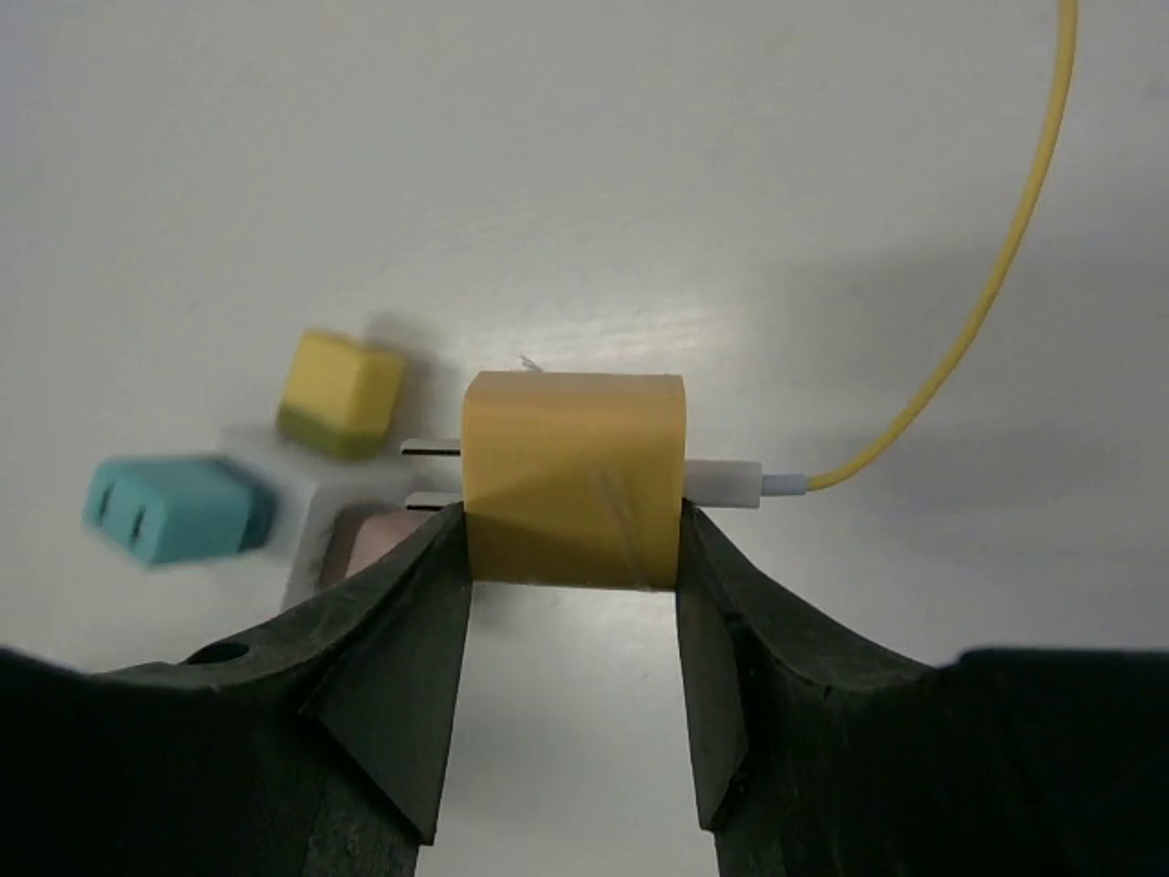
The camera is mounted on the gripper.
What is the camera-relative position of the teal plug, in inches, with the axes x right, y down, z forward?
(-5.4, 1.0, 9.0)
